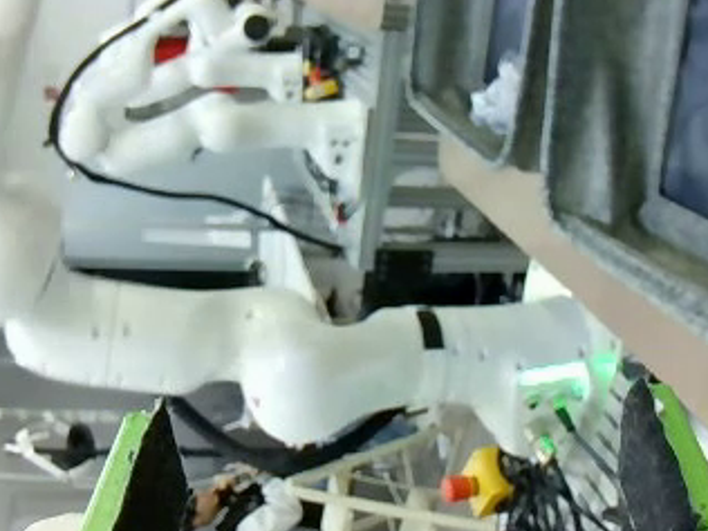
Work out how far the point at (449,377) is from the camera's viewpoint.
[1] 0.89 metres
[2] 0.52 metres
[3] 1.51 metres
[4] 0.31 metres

[1] 0.89 metres

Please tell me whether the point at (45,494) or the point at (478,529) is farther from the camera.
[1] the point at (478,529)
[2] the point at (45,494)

[2] the point at (45,494)

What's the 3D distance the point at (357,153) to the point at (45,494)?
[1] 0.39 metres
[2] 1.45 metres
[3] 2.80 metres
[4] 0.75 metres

[3] 2.80 metres

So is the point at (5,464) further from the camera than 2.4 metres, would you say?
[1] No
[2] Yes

[2] Yes

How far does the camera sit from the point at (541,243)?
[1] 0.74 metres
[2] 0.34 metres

[1] 0.74 metres

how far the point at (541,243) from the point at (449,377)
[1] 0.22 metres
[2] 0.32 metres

[1] 0.22 metres

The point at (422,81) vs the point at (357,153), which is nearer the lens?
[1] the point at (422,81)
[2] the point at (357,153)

[1] the point at (422,81)

